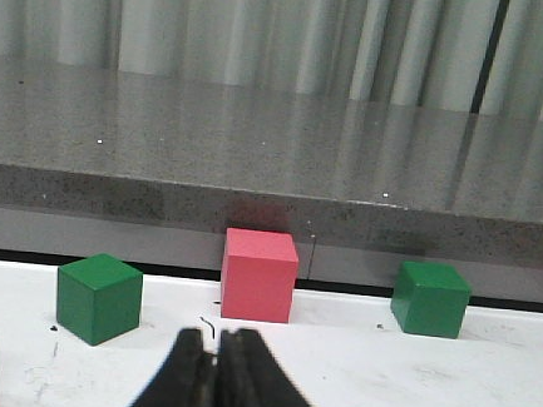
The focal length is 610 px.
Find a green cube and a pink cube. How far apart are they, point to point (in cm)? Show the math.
Green cube: pixel (430, 299), depth ≈ 52.8 cm
Pink cube: pixel (258, 276), depth ≈ 51.3 cm
Offset in the image plane ≈ 14.9 cm
Depth offset = 52.8 - 51.3 = 1.5 cm
Straight-line distance = √(offset in the image plane² + depth offset²) = √(14.9² + 1.5²) = 15.0 cm
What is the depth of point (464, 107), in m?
1.184
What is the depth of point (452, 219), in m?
0.569
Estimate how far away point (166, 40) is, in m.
1.136
